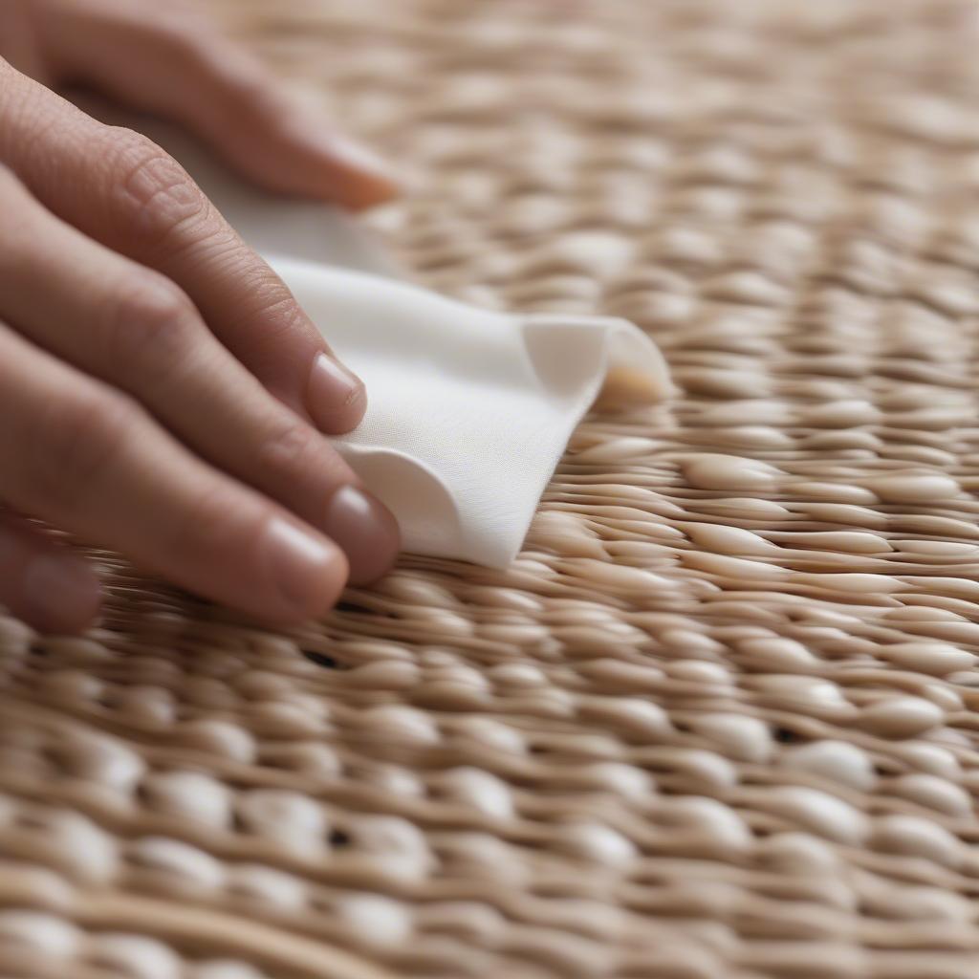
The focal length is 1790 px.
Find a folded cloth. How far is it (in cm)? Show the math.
Pixel: (433, 370)
Endpoints: (104, 112), (551, 472)
Size in the image = sqrt((551 - 104)**2 + (472 - 112)**2) = 574 px
Physical size ~ 8.5 cm
Distance = focal length * physical size / size in the image = 1790 * 8.5 / 574 = 26.5 cm
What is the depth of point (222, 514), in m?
0.22
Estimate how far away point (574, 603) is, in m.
0.24
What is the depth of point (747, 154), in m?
0.33
